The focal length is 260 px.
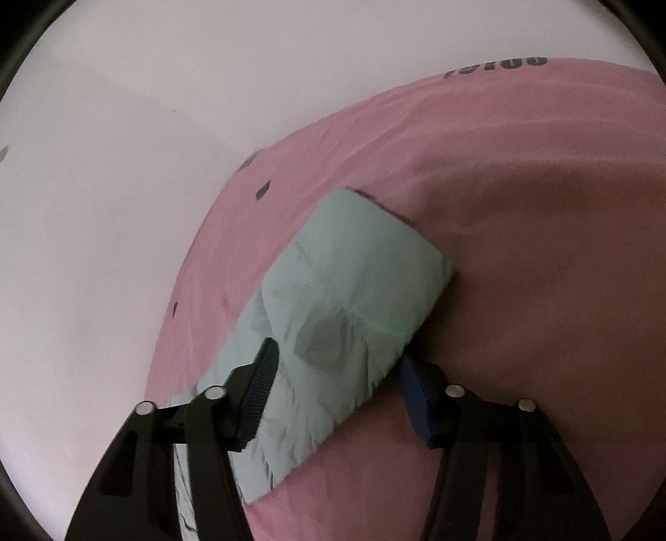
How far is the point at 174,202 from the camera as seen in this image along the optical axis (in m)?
0.570

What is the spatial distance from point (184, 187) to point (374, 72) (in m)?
0.566

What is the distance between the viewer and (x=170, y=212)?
1.862 feet

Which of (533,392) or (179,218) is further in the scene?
(179,218)

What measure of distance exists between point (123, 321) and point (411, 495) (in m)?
0.757

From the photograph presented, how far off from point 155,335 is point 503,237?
78.7 cm

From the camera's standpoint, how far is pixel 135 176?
1.581 ft

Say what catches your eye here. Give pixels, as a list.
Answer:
- pale wall (104, 207)

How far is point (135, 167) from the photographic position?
47.3cm

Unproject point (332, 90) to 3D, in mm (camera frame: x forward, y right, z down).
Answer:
(326, -6, -304)

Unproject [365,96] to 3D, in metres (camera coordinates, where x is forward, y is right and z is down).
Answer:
(0.319, 0.044, -0.283)

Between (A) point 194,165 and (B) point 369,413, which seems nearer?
(B) point 369,413

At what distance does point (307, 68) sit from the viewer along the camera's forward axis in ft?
0.952

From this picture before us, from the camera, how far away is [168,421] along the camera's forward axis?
0.064 metres

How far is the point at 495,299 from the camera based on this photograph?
11.0 centimetres

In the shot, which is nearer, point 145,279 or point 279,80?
point 279,80

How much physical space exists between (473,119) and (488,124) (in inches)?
0.77

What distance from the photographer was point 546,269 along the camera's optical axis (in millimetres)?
95
